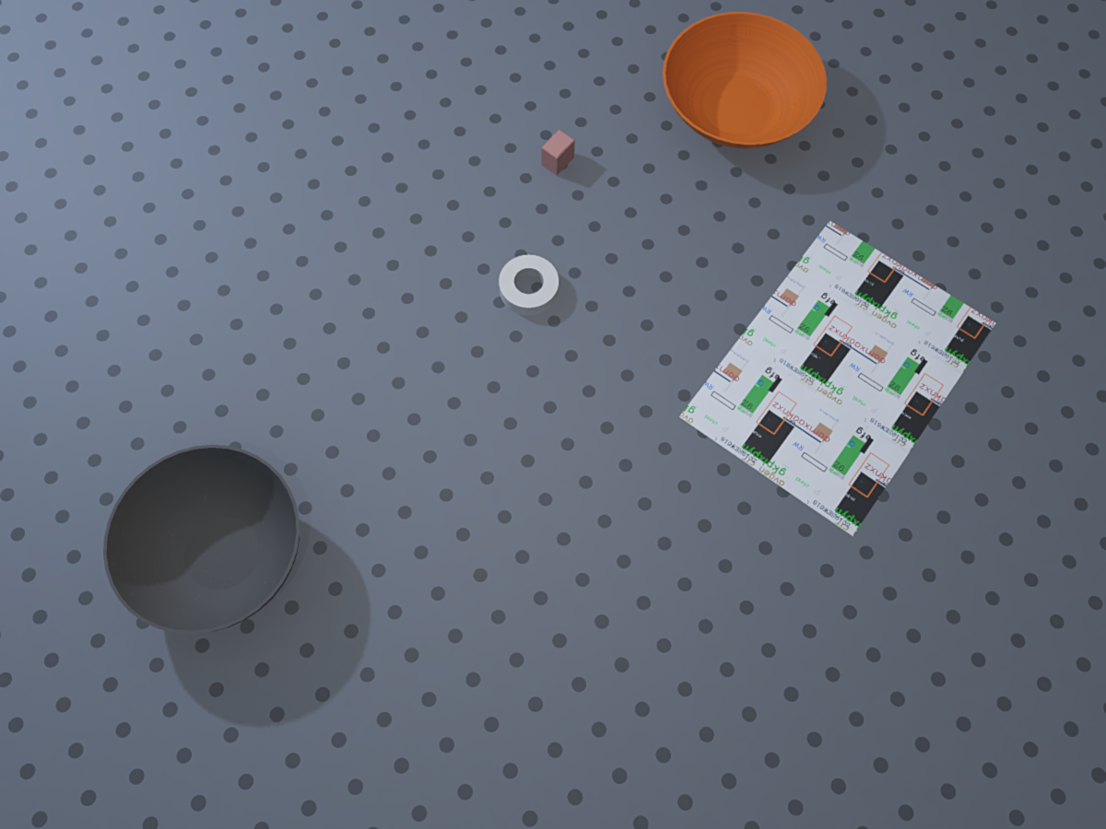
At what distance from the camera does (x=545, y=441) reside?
107.1cm

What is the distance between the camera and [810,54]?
46.91 inches

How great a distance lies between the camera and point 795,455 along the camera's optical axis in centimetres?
106.8

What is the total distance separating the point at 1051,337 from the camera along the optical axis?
1.12 metres

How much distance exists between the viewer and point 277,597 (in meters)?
1.01

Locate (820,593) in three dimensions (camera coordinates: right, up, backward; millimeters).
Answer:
(261, -175, -1016)

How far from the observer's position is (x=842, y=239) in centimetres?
116.1

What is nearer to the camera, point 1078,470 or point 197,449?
point 197,449

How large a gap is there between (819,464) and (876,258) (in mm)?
255

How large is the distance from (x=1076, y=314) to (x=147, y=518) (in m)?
0.99

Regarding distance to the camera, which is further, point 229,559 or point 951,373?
point 951,373

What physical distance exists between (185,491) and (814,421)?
2.093ft

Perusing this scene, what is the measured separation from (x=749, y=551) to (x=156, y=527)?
1.906ft

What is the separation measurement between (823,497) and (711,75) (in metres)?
0.53

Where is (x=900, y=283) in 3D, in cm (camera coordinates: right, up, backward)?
(38.1, 14.4, -114.2)

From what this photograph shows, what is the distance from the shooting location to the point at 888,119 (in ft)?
4.01

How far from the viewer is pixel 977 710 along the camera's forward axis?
97.7cm

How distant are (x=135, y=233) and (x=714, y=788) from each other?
84.2cm

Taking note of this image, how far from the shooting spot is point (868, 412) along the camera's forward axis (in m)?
1.09

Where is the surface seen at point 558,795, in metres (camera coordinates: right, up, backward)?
(0.005, -0.346, -0.947)
